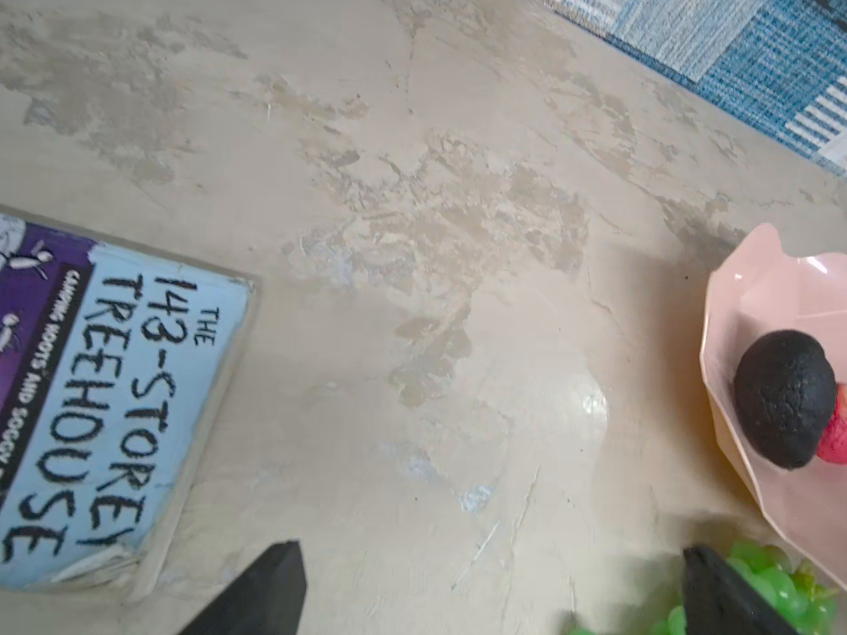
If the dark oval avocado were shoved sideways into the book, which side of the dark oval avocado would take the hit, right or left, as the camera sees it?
left
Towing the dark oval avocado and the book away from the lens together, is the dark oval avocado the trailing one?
no
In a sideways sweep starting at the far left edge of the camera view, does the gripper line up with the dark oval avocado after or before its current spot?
after
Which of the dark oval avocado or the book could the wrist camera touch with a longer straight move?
the dark oval avocado
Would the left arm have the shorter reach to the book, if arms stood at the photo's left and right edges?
yes
